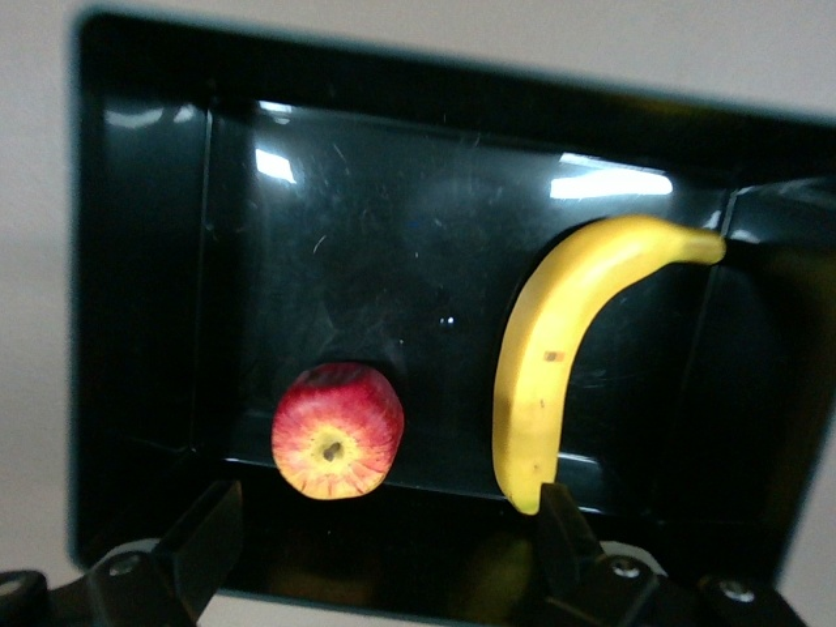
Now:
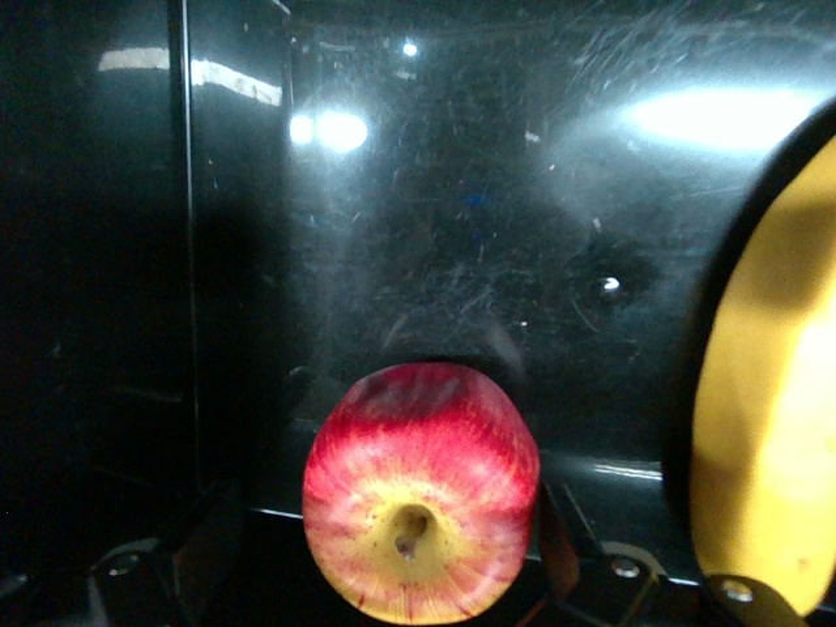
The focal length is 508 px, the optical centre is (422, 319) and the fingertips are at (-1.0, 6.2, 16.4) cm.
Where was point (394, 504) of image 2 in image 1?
[323, 432]
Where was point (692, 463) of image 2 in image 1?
[491, 422]
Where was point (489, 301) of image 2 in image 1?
[381, 327]
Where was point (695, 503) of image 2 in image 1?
[493, 446]
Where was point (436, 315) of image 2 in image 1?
[351, 335]
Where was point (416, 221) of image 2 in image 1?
[340, 280]
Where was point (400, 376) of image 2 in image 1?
[328, 369]
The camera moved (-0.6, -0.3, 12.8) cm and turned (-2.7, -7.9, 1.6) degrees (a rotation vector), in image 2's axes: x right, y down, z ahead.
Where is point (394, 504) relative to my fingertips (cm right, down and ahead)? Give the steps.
Same point in image 1: (323, 432)
Lens distortion: small
Without the rotation = (323, 432) rotated by (2.7, 7.9, -1.6) degrees = (398, 407)
Parallax in y = 407 − 504 = -97 px
Pixels from centre = 407 − 319 = 88 px
Depth = (focal length × move down − pixels from centre × move ahead) ÷ parallax = (508 × (-0.3) − 88 × 12.8) ÷ (-97) = (-152.4 − 1126.4) ÷ (-97) = -1278.8 ÷ (-97) = 13.2 cm
Right of the camera = (x − centre x) × depth ÷ focal length = (394 − 422) × 13.2 ÷ 508 = -0.7 cm
Down from the camera = (y − centre y) × depth ÷ focal length = (504 − 319) × 13.2 ÷ 508 = 4.8 cm
From the fingertips = (right, down, depth) − fingertips = (-0.7, 4.8, 13.2) − (-1.0, 6.2, 16.4) = (0.3, -1.4, -3.2) cm
Between the fingers? maybe
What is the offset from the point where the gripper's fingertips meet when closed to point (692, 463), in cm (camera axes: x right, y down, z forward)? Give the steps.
Same point in image 1: (491, 422)
Lens distortion: small
Without the rotation = (491, 422) rotated by (2.7, 7.9, -1.6) degrees = (566, 397)
Parallax in x = 566 − 692 = -126 px
Pixels from centre = 566 − 422 = 144 px
Depth = (focal length × move right − pixels from centre × move ahead) ÷ parallax = (508 × (-0.6) − 144 × 12.8) ÷ (-126) = (-304.8 − 1843.2) ÷ (-126) = -2148 ÷ (-126) = 17.0 cm
Right of the camera ≈ 9.2 cm
Down from the camera ≈ 4.9 cm
From the fingertips = (right, down, depth) − fingertips = (9.2, 4.9, 17.0) − (-1.0, 6.2, 16.4) = (10.2, -1.3, 0.6) cm
Between the fingers? no
